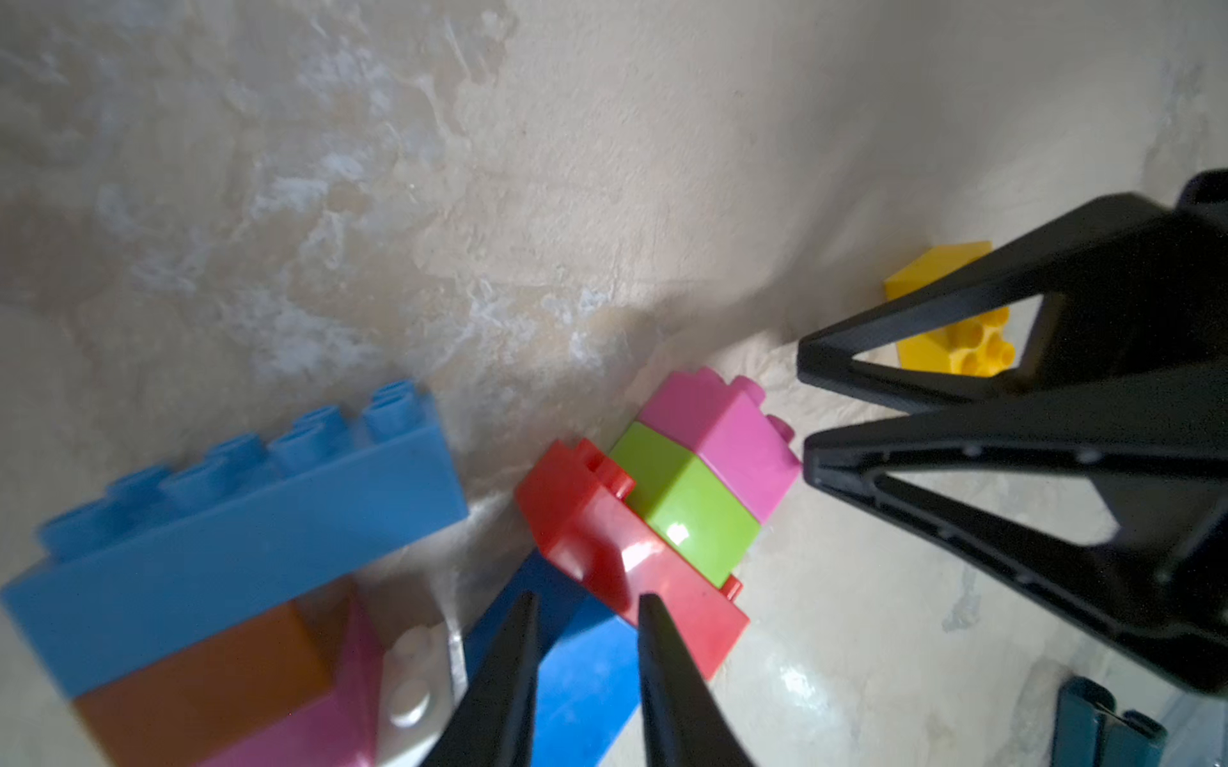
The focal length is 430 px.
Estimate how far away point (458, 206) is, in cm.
9.6
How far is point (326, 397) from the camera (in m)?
0.092
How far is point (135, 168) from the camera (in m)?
0.076
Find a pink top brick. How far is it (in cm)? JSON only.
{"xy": [705, 411], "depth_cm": 10.8}
